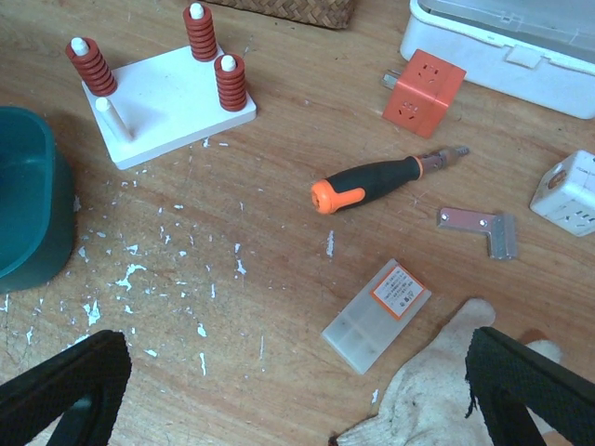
required jaw opening for the orange-and-black screwdriver located at [351, 188] (cm): 3
closer: the orange-and-black screwdriver located at [351, 188] or the wicker basket located at [317, 16]: orange-and-black screwdriver
measured depth of the white box located at [517, 62] (cm): 40
the metal bracket located at [496, 227] camera range (cm): 36
